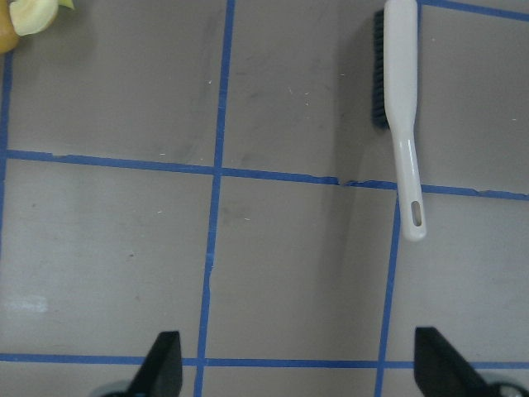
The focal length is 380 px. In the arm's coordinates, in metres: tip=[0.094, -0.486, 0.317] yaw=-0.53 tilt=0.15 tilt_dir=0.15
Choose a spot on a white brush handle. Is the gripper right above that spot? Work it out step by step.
White brush handle: pixel (401, 40)
Spot straight below the gripper: (247, 246)
Error right in the picture: about 0.177 m
Error up in the picture: about 0.236 m
Picture right, in the arm's axes = (cos(yaw), sin(yaw)) = (cos(-0.53), sin(-0.53)) = (0.863, -0.506)
Picture up, in the arm's axes = (-sin(yaw), cos(yaw)) = (0.506, 0.863)
Move = error right * picture right + error up * picture up = 0.177 * (0.863, -0.506) + 0.236 * (0.506, 0.863) = (0.272, 0.114) m
New position = tip + move = (0.094, -0.486) + (0.272, 0.114) = (0.366, -0.372) m
Length of the move = sqrt(0.272^2 + 0.114^2) = 0.295 m
Lined up (within 0.02 m)? 0.295 >= 0.02, so no
